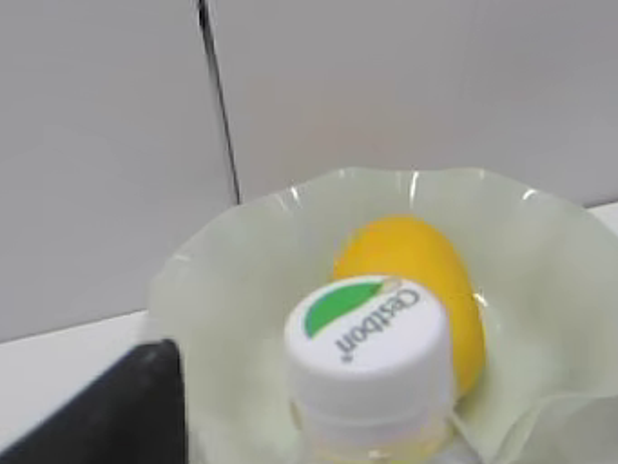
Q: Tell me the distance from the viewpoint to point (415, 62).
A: 44.8 cm
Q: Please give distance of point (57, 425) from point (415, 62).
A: 37.4 cm
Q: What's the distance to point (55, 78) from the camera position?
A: 41.1 cm
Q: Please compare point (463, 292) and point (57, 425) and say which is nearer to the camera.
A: point (57, 425)
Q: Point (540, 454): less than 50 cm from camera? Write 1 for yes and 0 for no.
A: 1
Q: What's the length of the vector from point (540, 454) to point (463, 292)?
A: 7.2 cm
